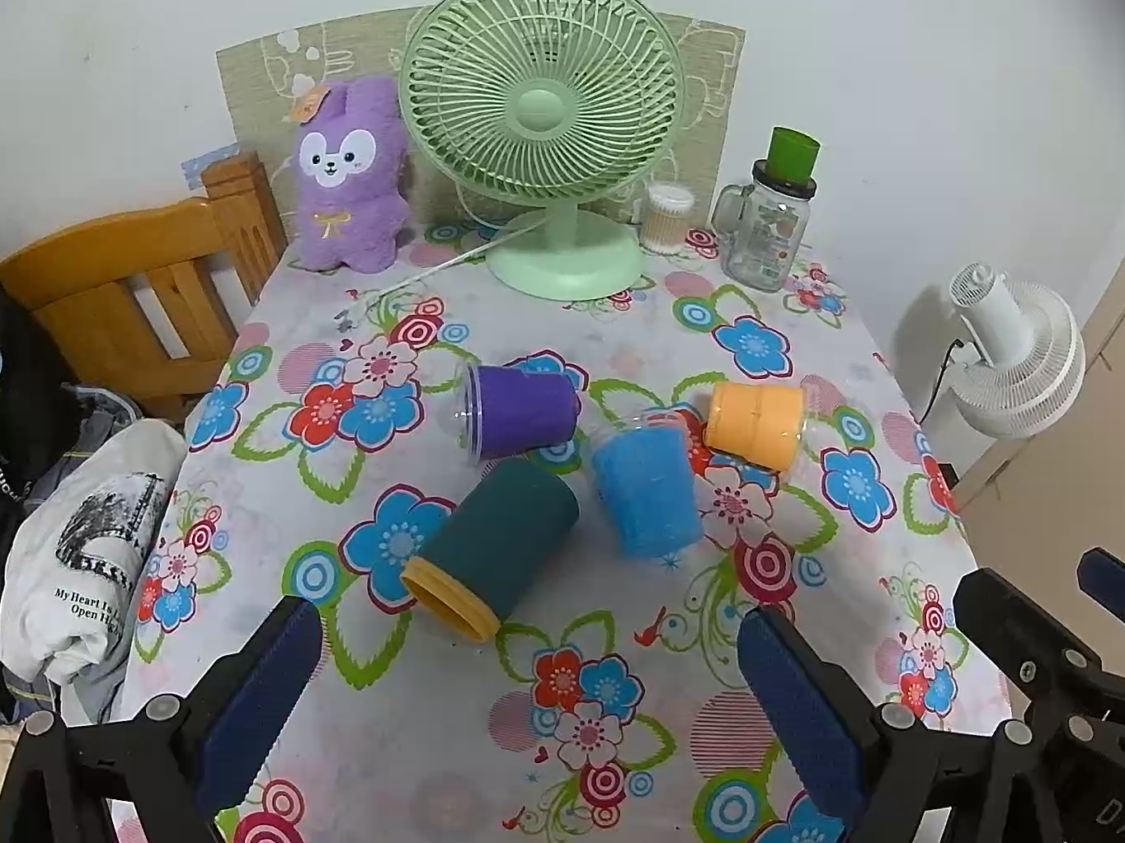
1. For the purple plush toy to come early in a sideways sweep across the picture, which side should the sweep start on, right or left?
left
2. If the orange cup at (755, 424) were pushed directly toward the centre of the photo, which way would it move in the image, right or left?
left
3. Would the blue cup at (646, 491) need a longer hook than the cotton-swab jar to pull it in to the camera?
no
4. If the robot grabbed the dark teal cup at (491, 545) when it meant to grab the orange cup at (755, 424), did it err to the left or right?
left
5. To crop this photo so the purple plush toy stays in but the cotton-swab jar is cut off, which side should I trim from, right or left?
right
6. Which sits closer to the frame's left border: the dark teal cup at (491, 545) or the cotton-swab jar?
the dark teal cup
